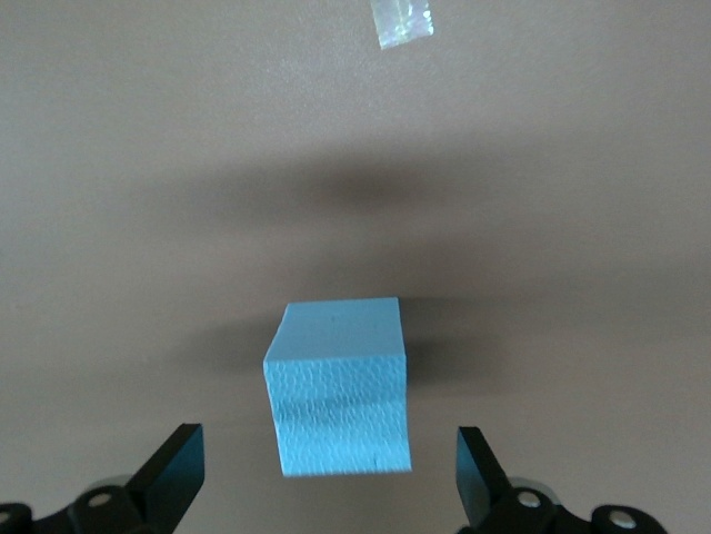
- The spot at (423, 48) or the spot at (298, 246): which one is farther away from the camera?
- the spot at (298, 246)
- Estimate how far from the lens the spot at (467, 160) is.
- 8.3 in
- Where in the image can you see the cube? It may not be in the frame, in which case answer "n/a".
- (339, 387)
